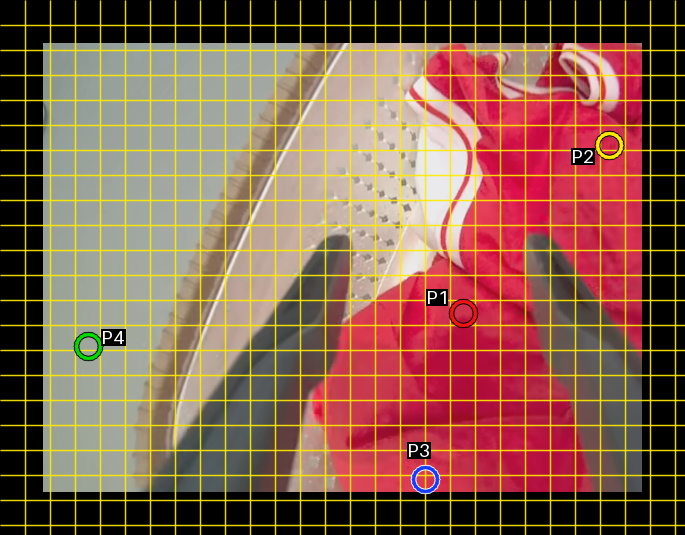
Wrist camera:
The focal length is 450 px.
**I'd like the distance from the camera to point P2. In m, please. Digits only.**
0.163

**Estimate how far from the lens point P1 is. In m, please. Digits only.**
0.200

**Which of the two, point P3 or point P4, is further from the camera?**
point P4

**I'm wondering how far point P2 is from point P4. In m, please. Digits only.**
0.407

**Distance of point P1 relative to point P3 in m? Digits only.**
0.070

